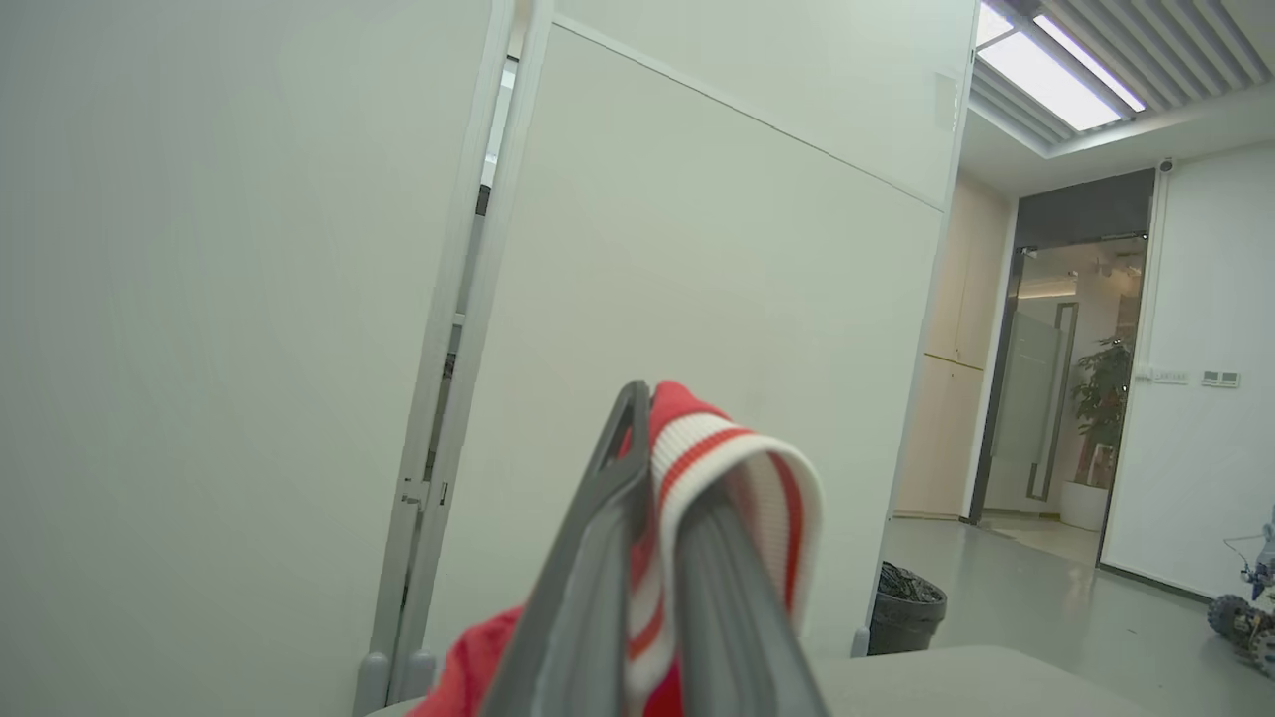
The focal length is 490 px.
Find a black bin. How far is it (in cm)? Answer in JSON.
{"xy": [909, 610], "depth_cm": 116.6}
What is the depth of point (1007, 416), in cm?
379.2
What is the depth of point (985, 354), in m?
3.883
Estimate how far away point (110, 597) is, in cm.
58.0
